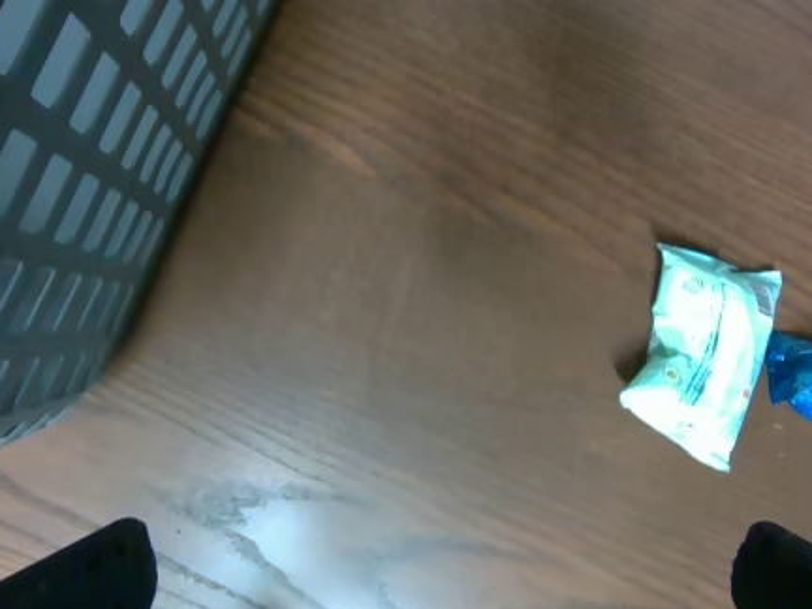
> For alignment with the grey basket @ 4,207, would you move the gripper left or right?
Left
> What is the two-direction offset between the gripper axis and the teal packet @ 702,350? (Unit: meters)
Right: 0.15 m / down: 0.09 m
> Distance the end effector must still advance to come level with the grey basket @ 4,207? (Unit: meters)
0.11 m
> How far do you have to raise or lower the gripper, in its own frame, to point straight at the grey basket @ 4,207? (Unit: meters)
Up: 0.03 m
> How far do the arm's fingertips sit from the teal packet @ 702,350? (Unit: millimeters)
296 mm
